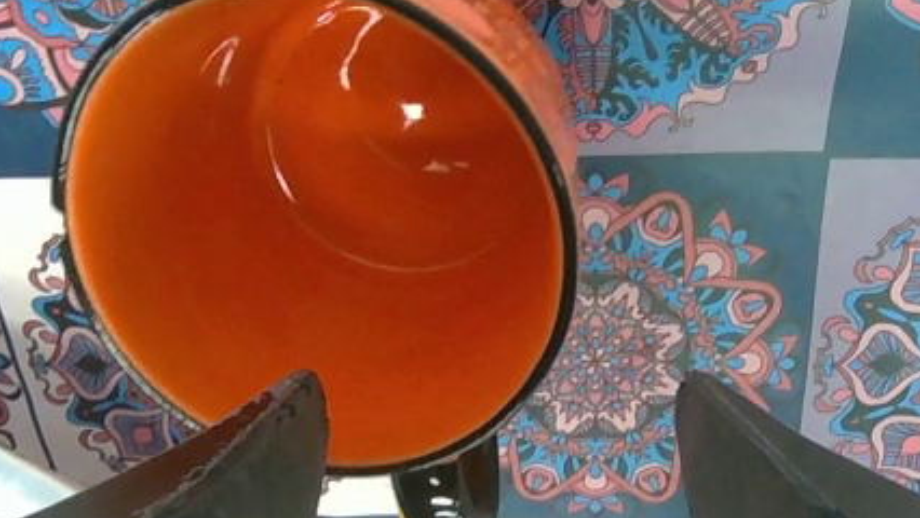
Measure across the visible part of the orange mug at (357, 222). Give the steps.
Real size ≈ 8.7 cm
Opposite edges: (67, 111), (572, 304)
Size in pixels = √((572 - 67)² + (304 - 111)²) = 541 px
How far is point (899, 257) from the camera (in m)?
0.218
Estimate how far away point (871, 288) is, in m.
0.222
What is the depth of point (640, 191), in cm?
21.6
